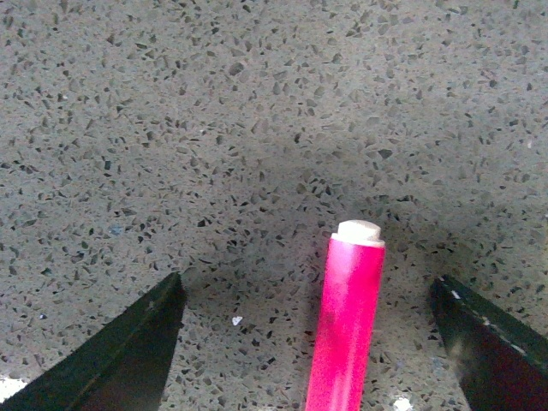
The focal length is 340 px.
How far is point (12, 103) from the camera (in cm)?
10.1
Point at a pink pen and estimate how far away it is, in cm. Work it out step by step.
Pixel: (356, 247)
Edges: (320, 313), (374, 321)
Size in the image = sqrt((374 - 320)**2 + (321 - 313)**2) = 55 px
Real size ~ 1.4 cm
Depth = focal length * real size / size in the image = 340 * 1.4 / 55 = 8.7 cm
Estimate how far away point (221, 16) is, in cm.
9.9
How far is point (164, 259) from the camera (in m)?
0.102
